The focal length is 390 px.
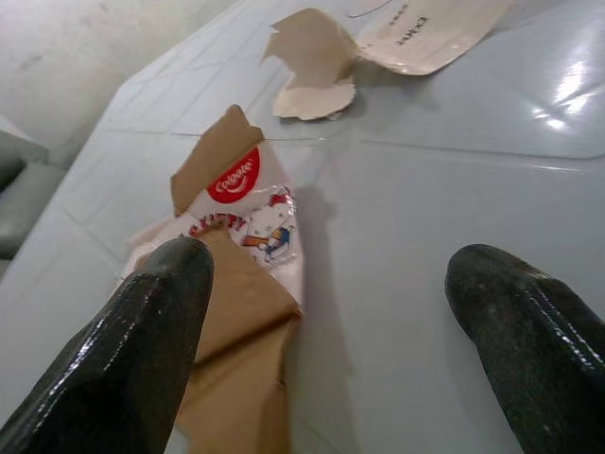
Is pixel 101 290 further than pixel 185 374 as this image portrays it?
Yes

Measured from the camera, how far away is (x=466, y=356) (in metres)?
0.092

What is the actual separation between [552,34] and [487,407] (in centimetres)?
13.9

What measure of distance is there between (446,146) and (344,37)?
0.097m

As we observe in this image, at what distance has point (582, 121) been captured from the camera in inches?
4.47

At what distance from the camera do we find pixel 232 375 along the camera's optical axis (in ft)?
0.379

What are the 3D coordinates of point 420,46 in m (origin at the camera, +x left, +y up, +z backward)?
(-0.058, 0.089, -0.188)

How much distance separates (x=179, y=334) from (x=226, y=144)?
12.5cm

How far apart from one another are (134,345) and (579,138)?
12.6 centimetres

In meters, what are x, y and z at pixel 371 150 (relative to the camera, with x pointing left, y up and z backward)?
(-0.029, 0.032, -0.160)

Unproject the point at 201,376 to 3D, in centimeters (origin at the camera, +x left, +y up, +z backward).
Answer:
(3.1, -4.6, -11.8)

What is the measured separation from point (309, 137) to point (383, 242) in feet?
0.285

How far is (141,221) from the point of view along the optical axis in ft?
0.803

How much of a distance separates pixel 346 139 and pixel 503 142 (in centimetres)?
6.9

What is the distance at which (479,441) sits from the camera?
77mm

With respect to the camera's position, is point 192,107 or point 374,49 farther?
point 192,107

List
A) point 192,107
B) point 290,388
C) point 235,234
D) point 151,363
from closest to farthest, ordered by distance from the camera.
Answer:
point 151,363 < point 290,388 < point 235,234 < point 192,107

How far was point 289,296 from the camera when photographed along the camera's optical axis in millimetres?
125

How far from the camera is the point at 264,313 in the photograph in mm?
124

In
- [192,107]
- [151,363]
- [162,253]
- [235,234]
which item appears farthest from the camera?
[192,107]

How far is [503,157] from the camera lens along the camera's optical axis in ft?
0.395

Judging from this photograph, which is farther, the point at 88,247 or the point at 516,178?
the point at 88,247

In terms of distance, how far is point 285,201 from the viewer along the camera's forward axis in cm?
16.2
